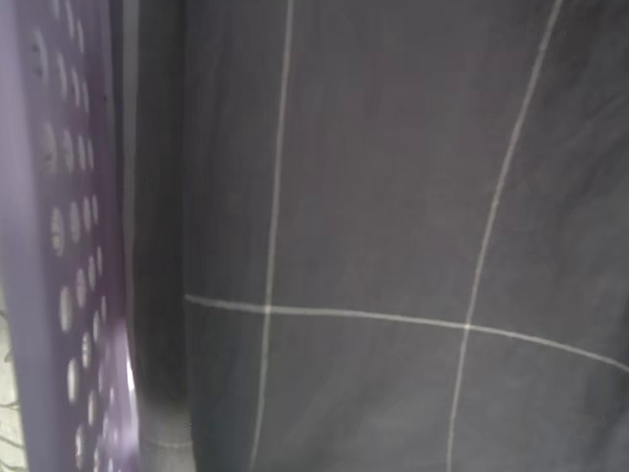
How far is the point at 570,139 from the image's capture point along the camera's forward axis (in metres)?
0.114

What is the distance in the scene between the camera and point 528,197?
0.114 meters

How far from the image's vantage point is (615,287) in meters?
0.124

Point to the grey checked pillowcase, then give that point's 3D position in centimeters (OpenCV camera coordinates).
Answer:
(437, 186), at (2.5, -0.9, 10.2)

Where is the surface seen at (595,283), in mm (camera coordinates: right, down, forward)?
(67, 12, 123)

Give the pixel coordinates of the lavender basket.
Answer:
(35, 152)

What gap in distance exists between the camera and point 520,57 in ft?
0.346

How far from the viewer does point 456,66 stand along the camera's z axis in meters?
0.099

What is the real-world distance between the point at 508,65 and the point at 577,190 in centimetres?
3.3

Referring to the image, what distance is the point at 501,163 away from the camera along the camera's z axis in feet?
0.356

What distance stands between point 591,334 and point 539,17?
75mm

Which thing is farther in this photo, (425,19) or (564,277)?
(564,277)

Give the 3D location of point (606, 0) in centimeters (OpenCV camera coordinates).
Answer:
(5.8, -4.5, 10.9)

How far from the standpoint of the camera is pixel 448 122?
0.101 meters

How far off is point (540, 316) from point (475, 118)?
0.170 feet

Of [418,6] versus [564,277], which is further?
[564,277]

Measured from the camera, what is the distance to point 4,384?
0.129 meters

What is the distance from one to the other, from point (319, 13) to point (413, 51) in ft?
0.067
